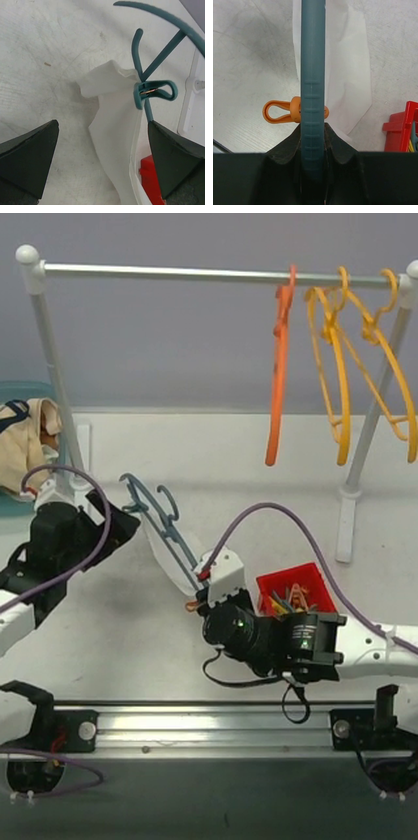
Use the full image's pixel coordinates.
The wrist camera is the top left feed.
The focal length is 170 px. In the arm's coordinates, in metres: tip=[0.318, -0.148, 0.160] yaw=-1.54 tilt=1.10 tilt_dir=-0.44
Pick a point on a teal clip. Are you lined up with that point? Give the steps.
Teal clip: at (155, 92)
Spot straight below the gripper: (44, 117)
Gap right in the image ≈ 0.033 m
Gap up in the image ≈ 0.028 m
Image right, in the arm's axes = (cos(yaw), sin(yaw)) = (cos(-1.54), sin(-1.54)) = (0.031, -1.000)
Image up, in the arm's axes = (-sin(yaw), cos(yaw)) = (1.000, 0.031)
Move = gap right · image right + gap up · image up = 0.033 · (0.031, -1.000) + 0.028 · (1.000, 0.031) = (0.029, -0.032) m
Target = tip + move = (0.318, -0.148) + (0.029, -0.032) = (0.347, -0.180) m
Distance to move = √(0.029² + (-0.032)²) = 0.043 m
Lined up (within 0.02 m)? 0.043 ≥ 0.02, so no
